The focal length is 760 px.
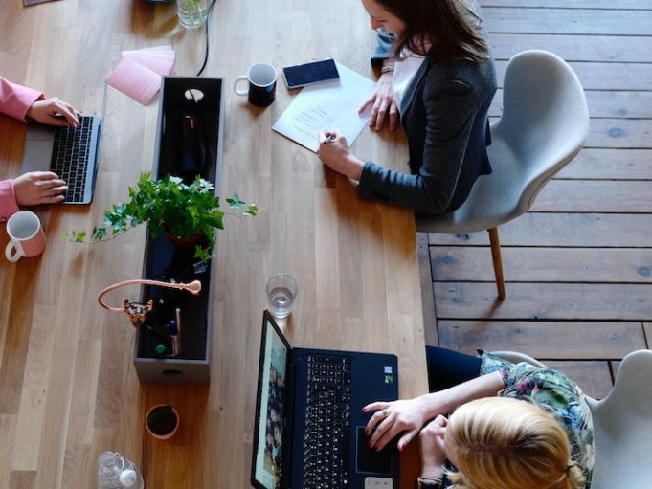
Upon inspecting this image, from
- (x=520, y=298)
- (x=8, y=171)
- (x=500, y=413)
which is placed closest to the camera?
(x=500, y=413)

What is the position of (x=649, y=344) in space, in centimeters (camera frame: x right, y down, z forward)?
(116, 36, 289)

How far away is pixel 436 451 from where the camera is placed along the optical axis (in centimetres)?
171

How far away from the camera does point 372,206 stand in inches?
80.9

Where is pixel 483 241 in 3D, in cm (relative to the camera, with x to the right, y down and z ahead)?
(61, -1, 303)

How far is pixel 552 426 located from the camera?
5.05ft

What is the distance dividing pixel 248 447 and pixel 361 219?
0.68m

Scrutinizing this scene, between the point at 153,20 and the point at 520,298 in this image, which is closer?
the point at 153,20

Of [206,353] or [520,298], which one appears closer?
[206,353]

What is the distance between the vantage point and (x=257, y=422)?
149 cm

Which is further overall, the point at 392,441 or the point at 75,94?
the point at 75,94

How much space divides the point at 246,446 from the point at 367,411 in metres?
0.28

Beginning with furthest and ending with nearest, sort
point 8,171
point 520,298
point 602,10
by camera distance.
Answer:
1. point 602,10
2. point 520,298
3. point 8,171

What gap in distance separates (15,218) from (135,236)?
303mm

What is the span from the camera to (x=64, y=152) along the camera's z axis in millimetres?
2013

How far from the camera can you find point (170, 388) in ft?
5.67

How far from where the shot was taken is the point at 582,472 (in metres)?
1.75

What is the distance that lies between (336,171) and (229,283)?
45 centimetres

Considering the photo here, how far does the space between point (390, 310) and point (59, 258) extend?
841mm

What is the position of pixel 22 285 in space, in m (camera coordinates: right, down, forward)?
(-0.76, 0.10, 1.82)

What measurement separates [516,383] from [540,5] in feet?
7.77

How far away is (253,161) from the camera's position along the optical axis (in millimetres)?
2076

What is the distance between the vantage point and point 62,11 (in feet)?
7.44
